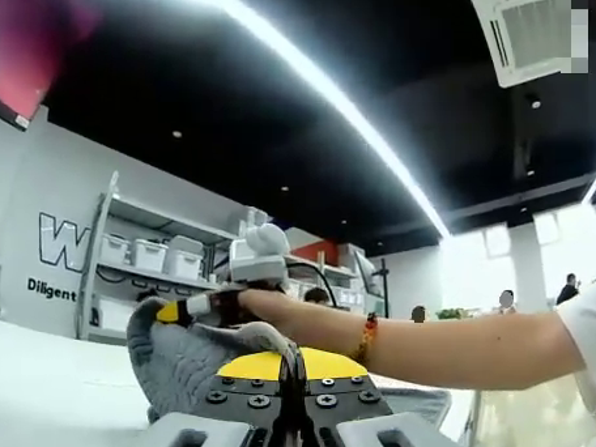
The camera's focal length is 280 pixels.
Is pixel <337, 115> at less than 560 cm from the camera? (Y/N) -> Y.
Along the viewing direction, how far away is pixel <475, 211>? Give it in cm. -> Approximately 448.5 cm.
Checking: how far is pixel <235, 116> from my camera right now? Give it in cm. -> Approximately 255.9 cm.
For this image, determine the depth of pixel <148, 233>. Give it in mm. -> Approximately 2667 mm.
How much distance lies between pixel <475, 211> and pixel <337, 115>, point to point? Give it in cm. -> Approximately 360.4 cm.
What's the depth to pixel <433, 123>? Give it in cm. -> Approximately 263.1 cm.
